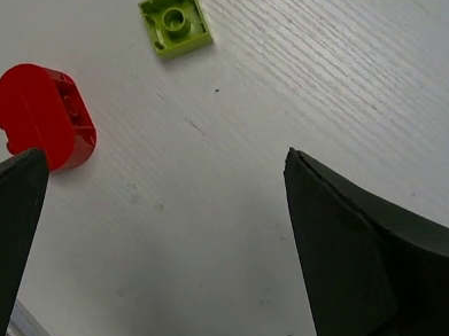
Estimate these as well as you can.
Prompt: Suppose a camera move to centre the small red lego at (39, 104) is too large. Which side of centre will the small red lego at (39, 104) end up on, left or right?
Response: right

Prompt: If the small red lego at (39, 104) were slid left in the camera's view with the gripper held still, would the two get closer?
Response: no

